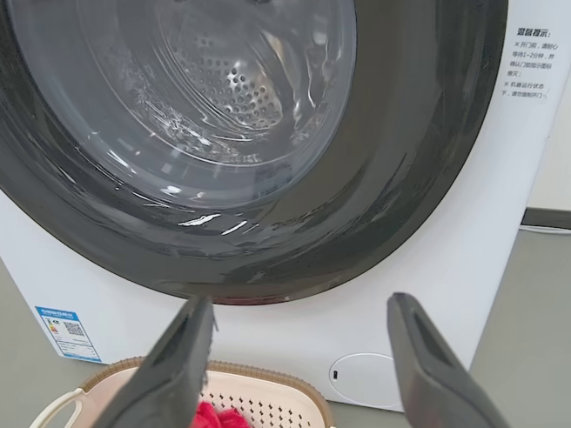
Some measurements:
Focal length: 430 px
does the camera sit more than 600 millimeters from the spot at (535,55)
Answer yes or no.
no
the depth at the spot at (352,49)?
301 millimeters
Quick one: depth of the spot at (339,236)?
362 millimeters
